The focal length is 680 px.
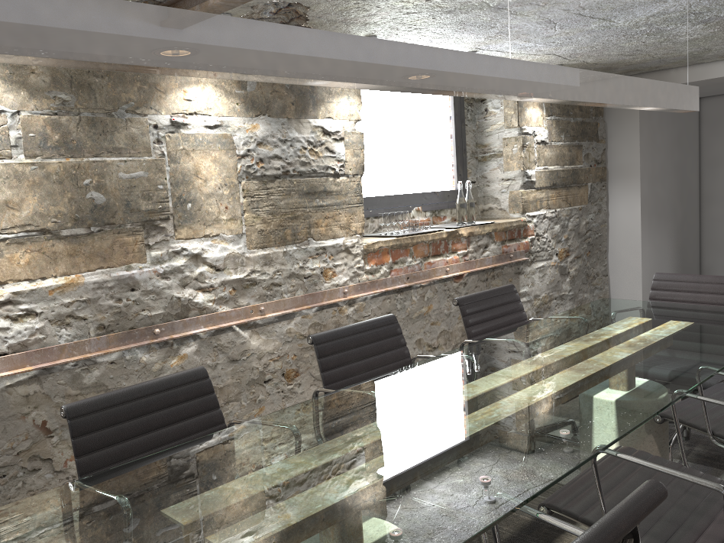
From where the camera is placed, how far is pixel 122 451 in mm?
1922

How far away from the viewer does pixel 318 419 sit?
2.00 m

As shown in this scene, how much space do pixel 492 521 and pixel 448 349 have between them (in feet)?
9.94

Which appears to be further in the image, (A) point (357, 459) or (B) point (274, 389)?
(B) point (274, 389)

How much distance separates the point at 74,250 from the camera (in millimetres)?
2670

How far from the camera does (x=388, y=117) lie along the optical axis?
447cm

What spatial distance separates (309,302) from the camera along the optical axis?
11.5 feet

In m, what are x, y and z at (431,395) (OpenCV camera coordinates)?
(0.22, 0.39, 2.15)

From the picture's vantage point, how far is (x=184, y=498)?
1532mm

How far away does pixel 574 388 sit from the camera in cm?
214

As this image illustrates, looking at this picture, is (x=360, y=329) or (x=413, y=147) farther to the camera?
(x=413, y=147)

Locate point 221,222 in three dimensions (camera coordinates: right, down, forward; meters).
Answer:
(-0.65, -0.23, 3.15)

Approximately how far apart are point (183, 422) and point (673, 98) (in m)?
2.42

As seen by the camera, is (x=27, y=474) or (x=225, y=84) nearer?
(x=27, y=474)

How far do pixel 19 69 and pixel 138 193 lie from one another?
0.64 m

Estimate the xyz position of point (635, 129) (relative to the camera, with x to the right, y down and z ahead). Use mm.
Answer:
(2271, -1182, 5654)

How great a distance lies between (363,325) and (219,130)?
1.16 meters

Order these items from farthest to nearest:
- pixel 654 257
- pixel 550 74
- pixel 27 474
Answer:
pixel 654 257 > pixel 27 474 > pixel 550 74

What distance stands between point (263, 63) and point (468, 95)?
0.79m

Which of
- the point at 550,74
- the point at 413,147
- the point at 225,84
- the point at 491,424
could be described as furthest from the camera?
the point at 413,147

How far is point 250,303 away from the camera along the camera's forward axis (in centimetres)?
329

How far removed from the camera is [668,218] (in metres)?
6.14

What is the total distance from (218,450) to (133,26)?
1.09 metres
